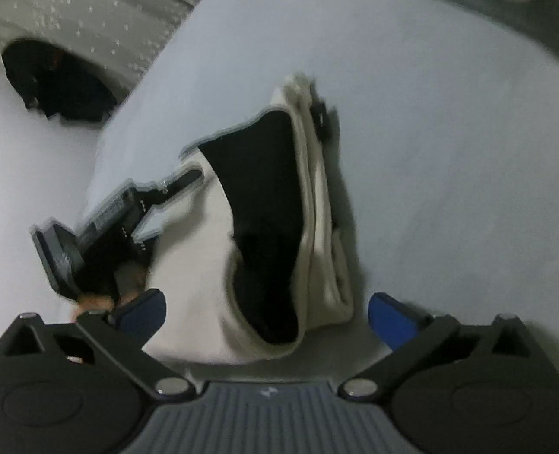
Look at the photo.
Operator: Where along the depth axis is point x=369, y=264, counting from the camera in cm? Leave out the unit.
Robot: 19.1
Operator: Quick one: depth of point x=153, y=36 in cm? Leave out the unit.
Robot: 200.2
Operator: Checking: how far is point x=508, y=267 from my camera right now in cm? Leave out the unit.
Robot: 12.7
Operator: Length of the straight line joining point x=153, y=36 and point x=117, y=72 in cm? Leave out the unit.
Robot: 45.3
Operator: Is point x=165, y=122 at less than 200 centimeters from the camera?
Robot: yes
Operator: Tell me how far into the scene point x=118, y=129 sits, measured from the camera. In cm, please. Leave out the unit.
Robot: 130.6
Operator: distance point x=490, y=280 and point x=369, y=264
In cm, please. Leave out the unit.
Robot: 7.6
